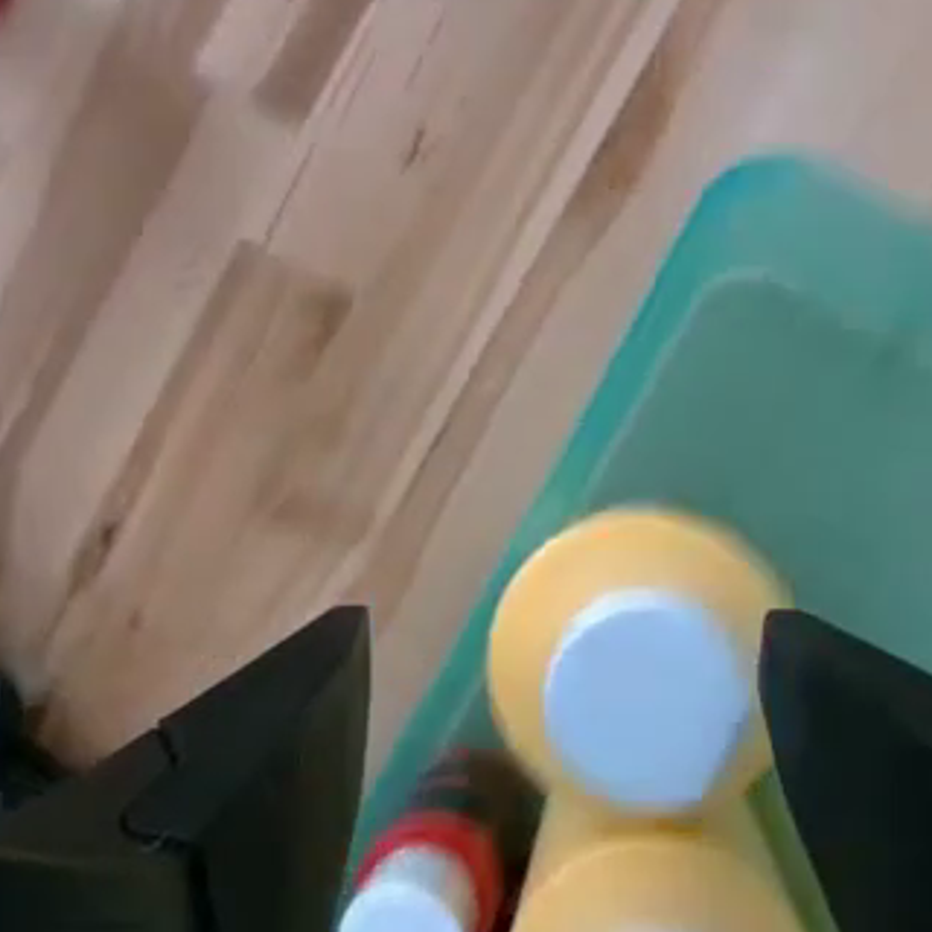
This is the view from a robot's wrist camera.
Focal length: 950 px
Tell me how far into the scene the yellow bottle at [639, 598] sits, measured from the camera. Give it in cm. Number only. -> 14.7
From the jaws, how far left or right is the yellow bottle at [639, 598]? Give it in cm. -> right 1.5
